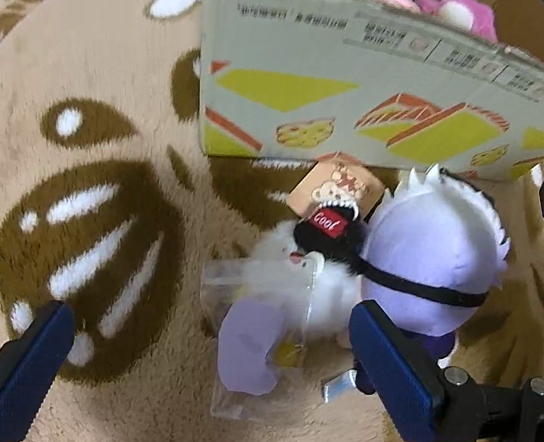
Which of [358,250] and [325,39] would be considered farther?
[358,250]

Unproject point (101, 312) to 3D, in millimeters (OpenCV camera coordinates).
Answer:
(-83, 47, 152)

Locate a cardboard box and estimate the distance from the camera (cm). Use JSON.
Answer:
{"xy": [356, 76], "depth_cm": 12.2}

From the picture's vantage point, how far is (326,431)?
153 mm

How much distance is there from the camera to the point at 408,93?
132 millimetres

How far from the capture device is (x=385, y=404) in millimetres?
83

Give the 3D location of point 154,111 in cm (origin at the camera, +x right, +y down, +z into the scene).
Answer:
(-6.6, -6.4, 18.3)

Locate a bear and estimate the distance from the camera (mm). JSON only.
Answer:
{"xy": [340, 187], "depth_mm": 190}

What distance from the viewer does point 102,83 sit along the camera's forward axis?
182 mm

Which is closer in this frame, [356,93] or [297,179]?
[356,93]

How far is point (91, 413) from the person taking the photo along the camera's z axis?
13.5cm

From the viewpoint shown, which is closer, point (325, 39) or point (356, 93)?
point (325, 39)

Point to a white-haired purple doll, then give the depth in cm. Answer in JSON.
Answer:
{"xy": [430, 261], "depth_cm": 12.7}

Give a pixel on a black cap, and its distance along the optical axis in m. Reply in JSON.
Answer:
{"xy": [325, 239], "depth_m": 0.150}

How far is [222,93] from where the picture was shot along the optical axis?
0.130 metres

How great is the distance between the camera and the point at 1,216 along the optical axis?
0.492 feet

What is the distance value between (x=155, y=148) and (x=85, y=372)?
0.411ft

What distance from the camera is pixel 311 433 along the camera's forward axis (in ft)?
0.496

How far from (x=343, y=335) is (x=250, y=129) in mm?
111

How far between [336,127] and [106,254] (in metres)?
0.130

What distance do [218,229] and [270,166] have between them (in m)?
0.046
